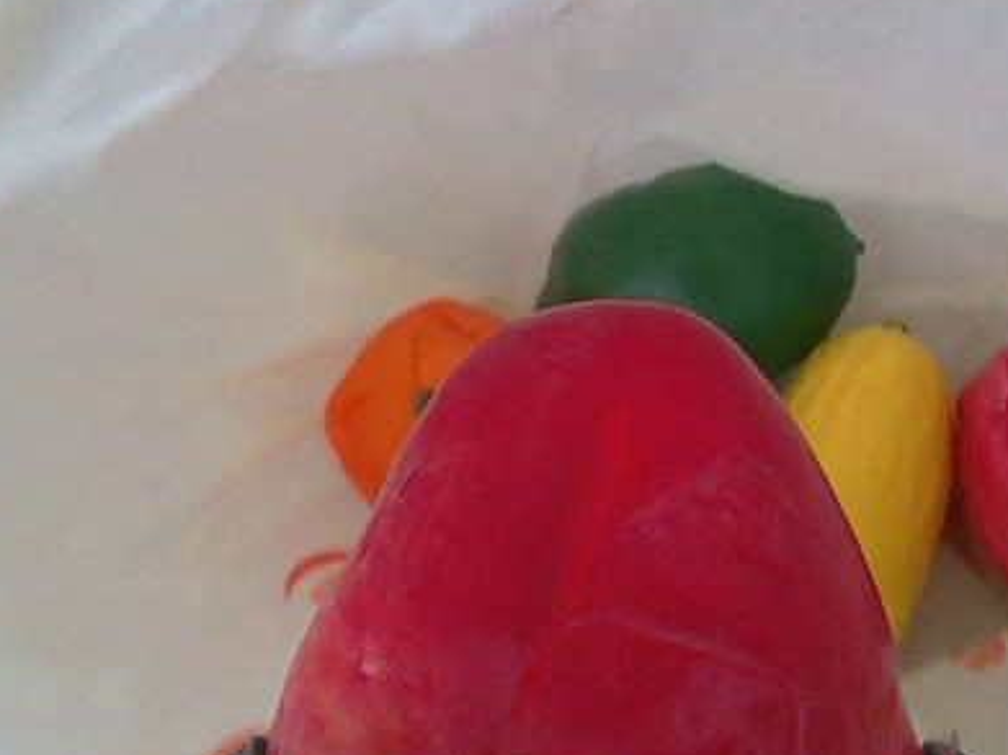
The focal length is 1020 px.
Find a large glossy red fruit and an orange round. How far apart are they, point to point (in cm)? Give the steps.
Large glossy red fruit: pixel (594, 668), depth ≈ 7.6 cm
Orange round: pixel (406, 390), depth ≈ 25.4 cm
Offset across the image ≈ 5.6 cm
Depth offset = 25.4 - 7.6 = 17.8 cm
Total distance = √(offset across the image² + depth offset²) = √(5.6² + 17.8²) = 18.7 cm
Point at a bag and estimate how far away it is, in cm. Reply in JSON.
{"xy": [55, 514], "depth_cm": 35.6}
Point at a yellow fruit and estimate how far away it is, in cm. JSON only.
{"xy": [877, 454], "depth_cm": 24.4}
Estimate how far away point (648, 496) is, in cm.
8.5
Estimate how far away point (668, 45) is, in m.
0.36
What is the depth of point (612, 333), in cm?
10.0
